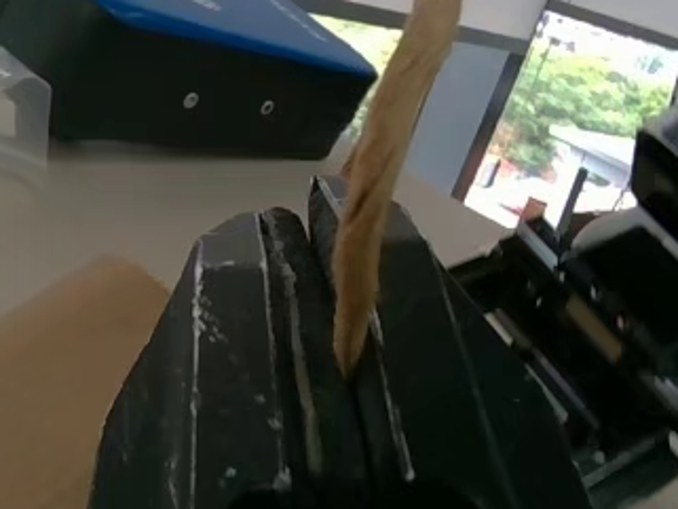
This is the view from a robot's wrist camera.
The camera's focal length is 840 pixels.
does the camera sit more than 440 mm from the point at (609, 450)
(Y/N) N
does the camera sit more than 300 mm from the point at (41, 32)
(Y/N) Y
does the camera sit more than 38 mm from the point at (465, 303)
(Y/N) Y
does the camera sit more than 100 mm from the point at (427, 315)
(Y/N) N
